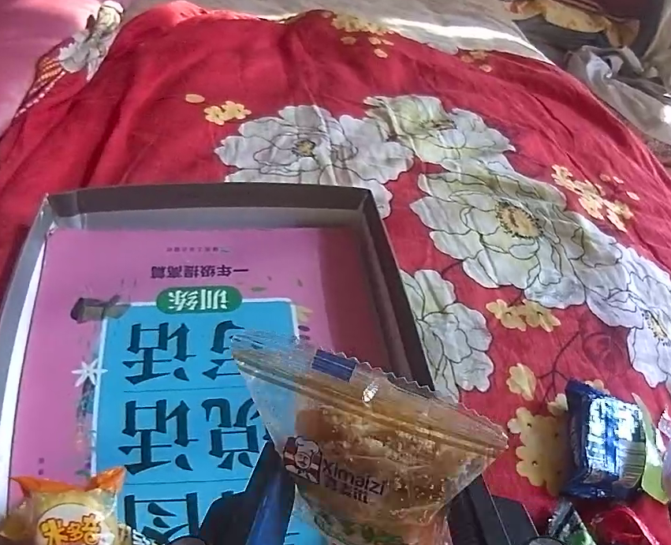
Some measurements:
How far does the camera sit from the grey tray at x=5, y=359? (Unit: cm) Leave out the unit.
21.4

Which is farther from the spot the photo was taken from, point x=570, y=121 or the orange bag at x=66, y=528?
point x=570, y=121

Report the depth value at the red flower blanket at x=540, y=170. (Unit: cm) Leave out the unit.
45.1

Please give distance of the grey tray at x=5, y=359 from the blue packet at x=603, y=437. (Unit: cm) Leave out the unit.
33.6

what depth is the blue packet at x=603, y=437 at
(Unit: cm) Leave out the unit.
23.8

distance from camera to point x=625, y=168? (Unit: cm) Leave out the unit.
50.0

